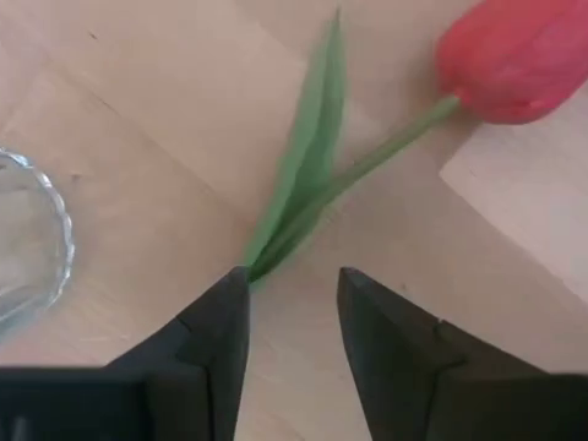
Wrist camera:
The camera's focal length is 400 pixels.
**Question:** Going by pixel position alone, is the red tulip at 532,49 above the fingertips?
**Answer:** yes

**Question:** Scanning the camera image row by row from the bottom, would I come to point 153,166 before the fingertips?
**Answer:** no

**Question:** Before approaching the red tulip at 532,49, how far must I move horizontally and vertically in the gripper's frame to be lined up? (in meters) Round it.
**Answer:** 0.06 right, 0.06 up

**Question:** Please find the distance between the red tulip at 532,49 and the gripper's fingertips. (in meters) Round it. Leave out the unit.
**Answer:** 0.08

